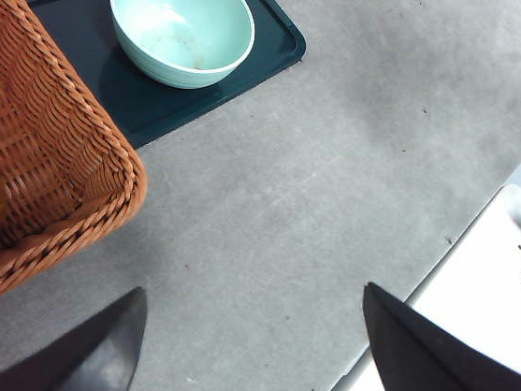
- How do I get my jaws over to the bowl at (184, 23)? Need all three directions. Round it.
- 0.07 m left, 0.08 m up and 0.34 m forward in the hand's frame.
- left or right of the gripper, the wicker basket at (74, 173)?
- Left, no doubt.
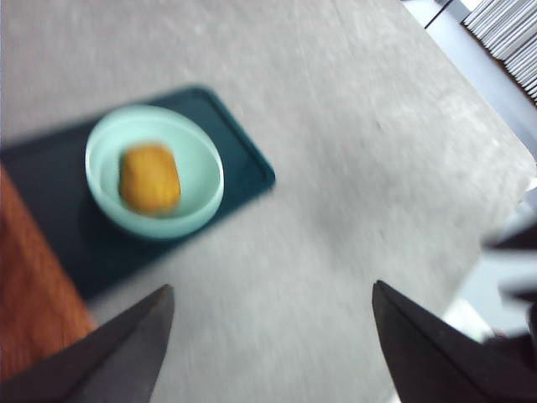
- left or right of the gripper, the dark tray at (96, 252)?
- Left, no doubt.
